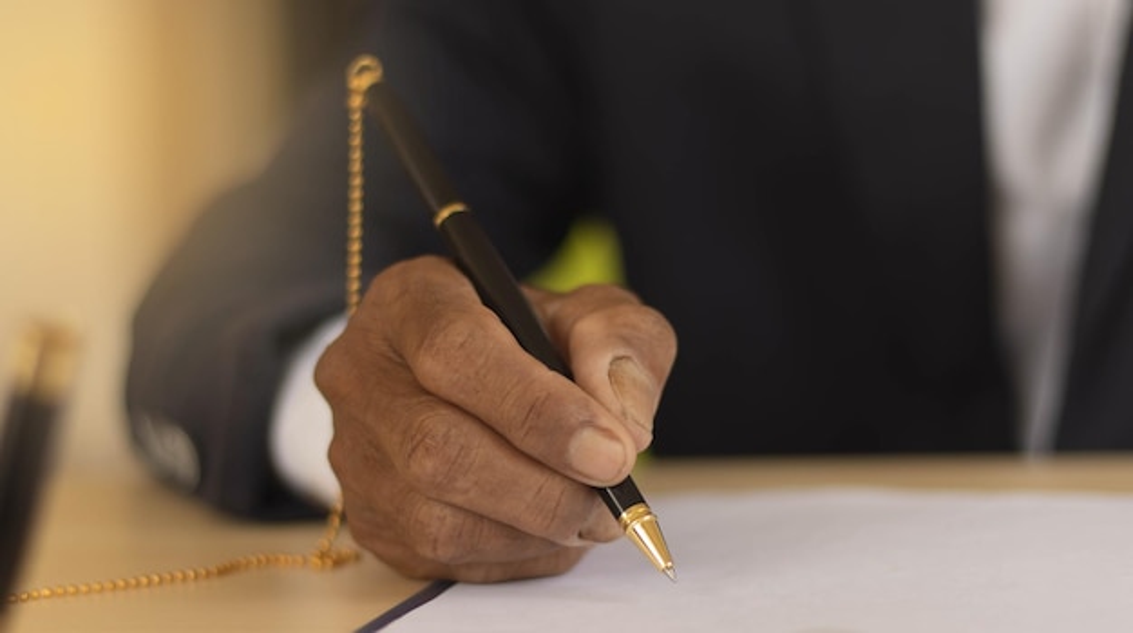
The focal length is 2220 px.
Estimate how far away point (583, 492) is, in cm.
45.9
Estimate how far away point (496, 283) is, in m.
0.488
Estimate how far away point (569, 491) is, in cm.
45.8
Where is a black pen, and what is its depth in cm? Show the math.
Pixel: (493, 281)
Edges: (359, 60), (674, 577)
Size in the image = √((674 - 359)² + (577 - 60)²) = 605 px
True size ≈ 13.5 cm
Distance = focal length × true size / size in the image = 2220 × 13.5 / 605 = 49.5 cm
